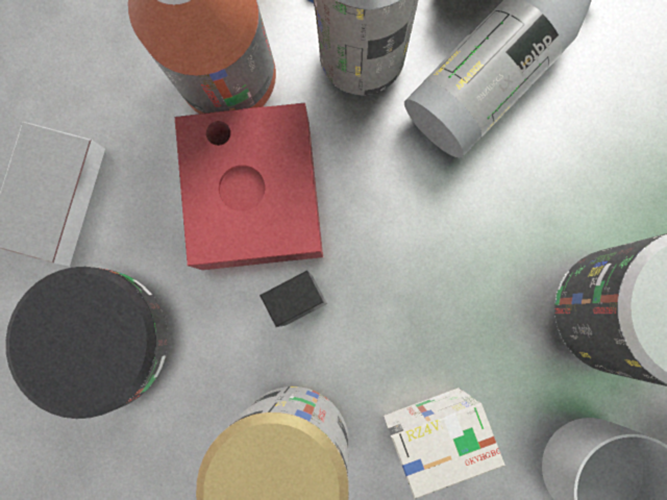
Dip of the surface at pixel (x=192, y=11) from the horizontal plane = 60 degrees
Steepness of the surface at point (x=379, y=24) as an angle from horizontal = 90 degrees
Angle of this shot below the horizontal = 85 degrees
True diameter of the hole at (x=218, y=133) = 14 mm
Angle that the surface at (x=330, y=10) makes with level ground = 90 degrees
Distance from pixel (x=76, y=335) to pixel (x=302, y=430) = 162 mm
